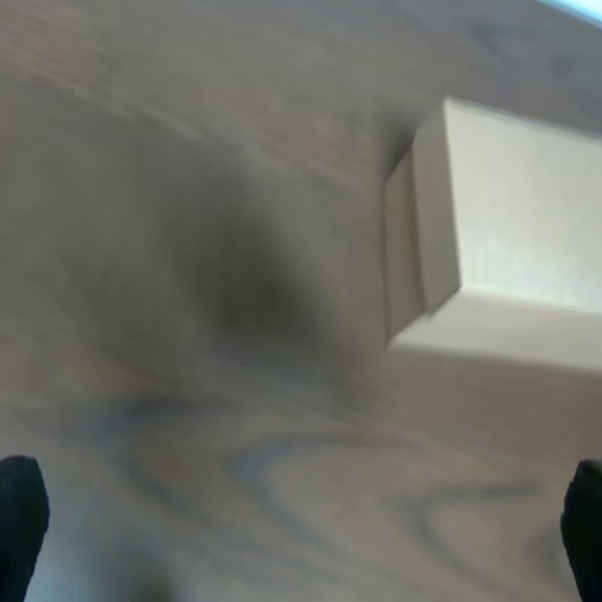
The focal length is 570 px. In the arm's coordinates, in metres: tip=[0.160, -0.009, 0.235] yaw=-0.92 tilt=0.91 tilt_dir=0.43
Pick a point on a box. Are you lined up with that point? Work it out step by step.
Box: pixel (552, 264)
Spot straight below the gripper: (175, 527)
Offset right in the picture ≈ 0.193 m
Offset up in the picture ≈ 0.142 m
Picture right, in the arm's axes = (cos(yaw), sin(yaw)) = (cos(-0.92), sin(-0.92)) = (0.606, -0.796)
Picture up, in the arm's axes = (-sin(yaw), cos(yaw)) = (0.796, 0.606)
Move = offset right · picture right + offset up · picture up = 0.193 · (0.606, -0.796) + 0.142 · (0.796, 0.606) = (0.230, -0.068) m
Goal = tip + move = (0.160, -0.009) + (0.230, -0.068) = (0.390, -0.077) m
Length of the move = √(0.230² + (-0.068)²) = 0.240 m
Lined up (within 0.02 m)? 0.240 ≥ 0.02, so no
